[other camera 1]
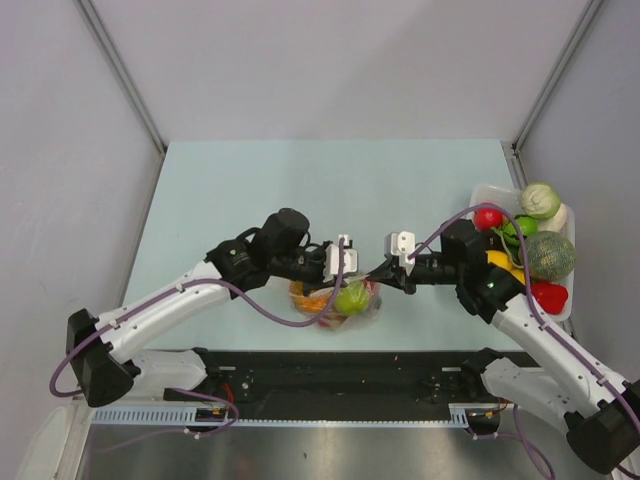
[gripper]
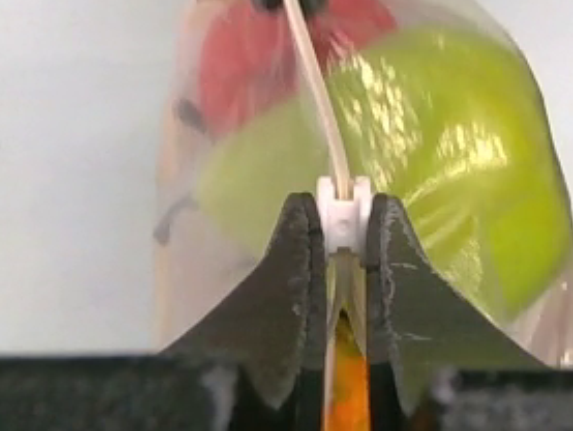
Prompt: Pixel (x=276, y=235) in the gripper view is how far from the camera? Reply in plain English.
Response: Somewhere near 12.5cm.

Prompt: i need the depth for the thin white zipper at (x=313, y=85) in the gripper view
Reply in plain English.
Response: Maybe 15.4cm.

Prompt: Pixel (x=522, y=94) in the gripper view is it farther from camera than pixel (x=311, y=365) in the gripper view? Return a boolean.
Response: true

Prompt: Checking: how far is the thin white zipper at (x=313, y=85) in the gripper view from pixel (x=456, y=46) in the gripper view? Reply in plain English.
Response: Straight line: 4.6cm.

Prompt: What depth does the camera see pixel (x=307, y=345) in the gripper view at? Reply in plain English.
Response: 8.5cm from the camera.

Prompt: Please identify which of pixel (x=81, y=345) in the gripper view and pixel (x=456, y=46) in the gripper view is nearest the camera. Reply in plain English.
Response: Looks like pixel (x=456, y=46) in the gripper view.

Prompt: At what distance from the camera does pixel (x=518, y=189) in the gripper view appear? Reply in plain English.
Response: It's roughly 17.6cm from the lens.

